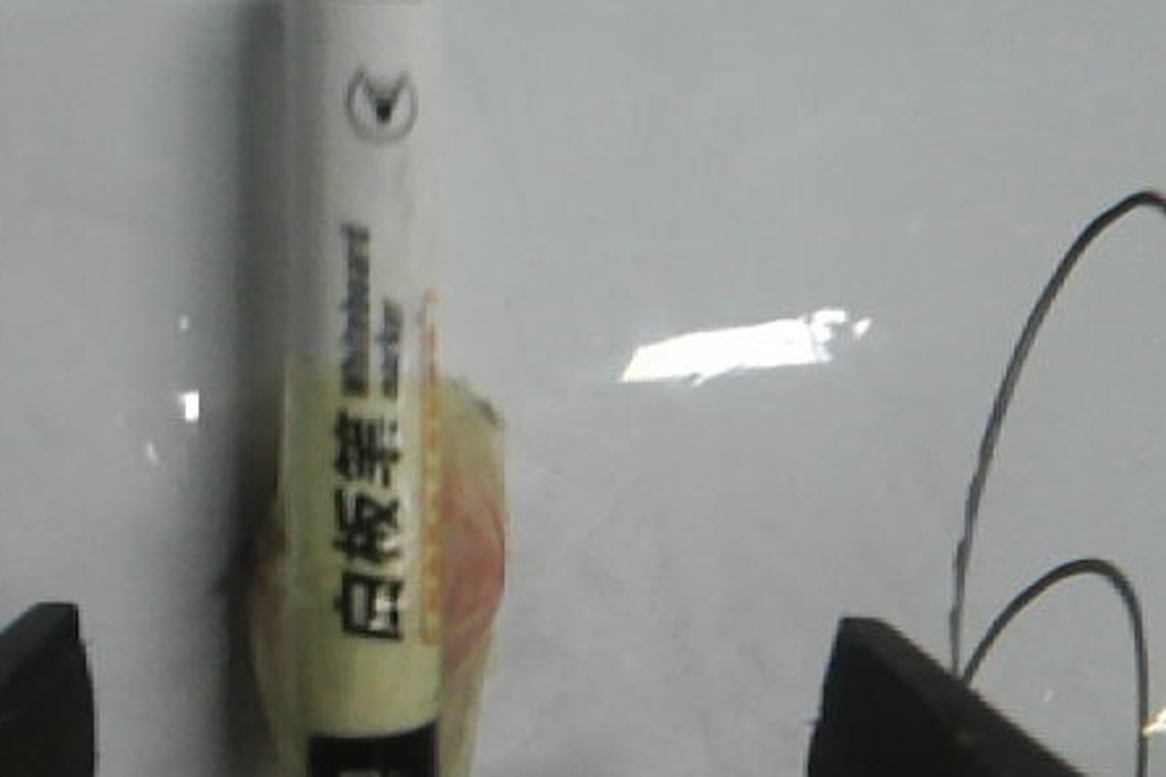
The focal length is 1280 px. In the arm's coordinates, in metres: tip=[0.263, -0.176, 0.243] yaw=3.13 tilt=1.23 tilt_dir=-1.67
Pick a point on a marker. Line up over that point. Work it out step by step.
Marker: pixel (362, 412)
Spot straight below the gripper: (445, 732)
Gap right in the image ≈ -0.014 m
Gap up in the image ≈ 0.017 m
Image right, in the arm's axes = (cos(yaw), sin(yaw)) = (cos(3.13), sin(3.13)) = (-1.000, 0.012)
Image up, in the arm's axes = (-sin(yaw), cos(yaw)) = (-0.012, -1.000)
Move = gap right × image right + gap up × image up = -0.014 × (-1.000, 0.012) + 0.017 × (-0.012, -1.000) = (0.014, -0.017) m
New position = tip + move = (0.263, -0.176) + (0.014, -0.017) = (0.277, -0.193) m
Length of the move = √(0.014² + (-0.017)²) = 0.022 m
Lined up before moving (within 0.02 m)? 0.022 ≥ 0.02, so no
